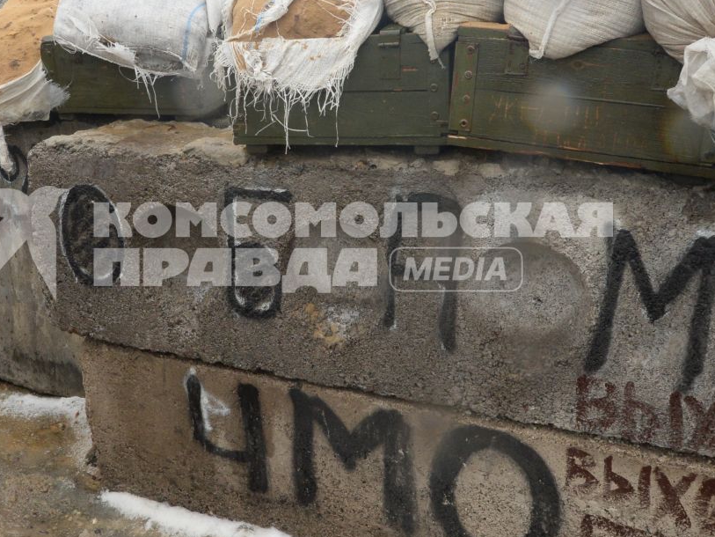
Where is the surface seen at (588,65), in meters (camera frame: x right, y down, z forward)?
(0.57, -0.51, 2.00)

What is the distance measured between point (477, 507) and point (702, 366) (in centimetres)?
82

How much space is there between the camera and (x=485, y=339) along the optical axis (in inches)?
91.6

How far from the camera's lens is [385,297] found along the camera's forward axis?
2.40 meters

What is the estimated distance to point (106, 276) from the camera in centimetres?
274

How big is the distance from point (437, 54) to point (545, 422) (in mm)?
1106

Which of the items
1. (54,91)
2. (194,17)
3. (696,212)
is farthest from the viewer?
(54,91)

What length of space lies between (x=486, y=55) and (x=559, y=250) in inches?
22.3

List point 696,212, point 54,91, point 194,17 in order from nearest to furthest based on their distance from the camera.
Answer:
point 696,212 < point 194,17 < point 54,91

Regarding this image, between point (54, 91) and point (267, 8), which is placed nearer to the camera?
point (267, 8)

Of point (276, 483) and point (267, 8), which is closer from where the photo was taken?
point (267, 8)

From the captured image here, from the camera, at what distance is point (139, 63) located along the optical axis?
268cm

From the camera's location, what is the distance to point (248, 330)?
260cm

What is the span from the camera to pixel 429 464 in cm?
253

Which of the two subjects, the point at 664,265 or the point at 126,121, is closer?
the point at 664,265

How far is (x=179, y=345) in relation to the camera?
272cm

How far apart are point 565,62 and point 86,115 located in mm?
2071

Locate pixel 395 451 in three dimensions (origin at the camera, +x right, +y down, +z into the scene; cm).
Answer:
(11, 59, 256)

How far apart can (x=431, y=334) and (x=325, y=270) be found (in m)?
0.38

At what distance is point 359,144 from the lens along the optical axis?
7.66 ft

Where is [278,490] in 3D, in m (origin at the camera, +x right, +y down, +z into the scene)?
(-0.30, 0.80, 2.80)

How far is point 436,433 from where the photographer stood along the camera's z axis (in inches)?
97.8

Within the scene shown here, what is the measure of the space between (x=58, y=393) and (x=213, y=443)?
1.41 metres
